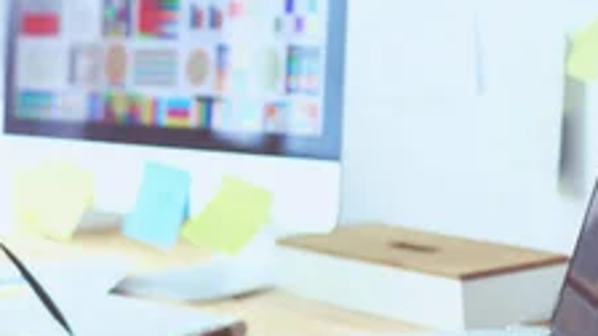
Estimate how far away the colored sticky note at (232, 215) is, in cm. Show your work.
Edge pixels: (257, 185), (203, 250)
Actual size ≈ 8.8 cm
Apparent size = √((257 - 203)² + (250 - 185)²) = 85 px
Focal length ≈ 1780 px
Depth = focal length · actual size / apparent size = 1780 · 8.8 / 85 = 184.3 cm
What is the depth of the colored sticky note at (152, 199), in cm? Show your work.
Edge pixels: (175, 166), (145, 244)
Actual size ≈ 9.2 cm
Apparent size = √((175 - 145)² + (244 - 166)²) = 84 px
Depth = focal length · actual size / apparent size = 1780 · 9.2 / 84 = 195.0 cm
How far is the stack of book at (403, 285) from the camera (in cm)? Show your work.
Edge pixels: (273, 255), (556, 299)
Actual size ≈ 27.1 cm
Apparent size = √((556 - 273)² + (299 - 255)²) = 286 px
Depth = focal length · actual size / apparent size = 1780 · 27.1 / 286 = 168.7 cm
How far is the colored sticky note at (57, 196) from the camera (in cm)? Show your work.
Edge pixels: (10, 198), (94, 198)
Actual size ≈ 10.0 cm
Apparent size = 94 - 10 = 84 px
Depth = focal length · actual size / apparent size = 1780 · 10.0 / 84 = 211.9 cm
